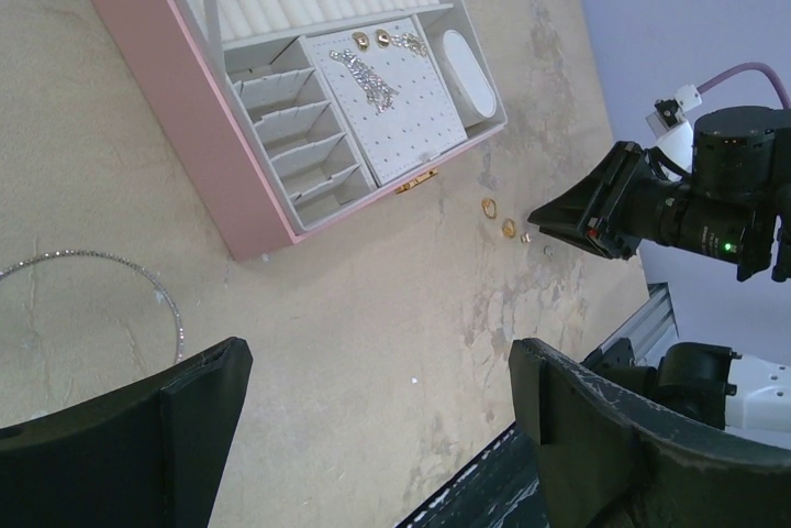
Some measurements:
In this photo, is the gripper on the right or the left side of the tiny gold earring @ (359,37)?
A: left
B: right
B
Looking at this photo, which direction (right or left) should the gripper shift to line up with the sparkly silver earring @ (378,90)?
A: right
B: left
B
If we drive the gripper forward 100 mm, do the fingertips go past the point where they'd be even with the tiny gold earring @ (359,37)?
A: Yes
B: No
B
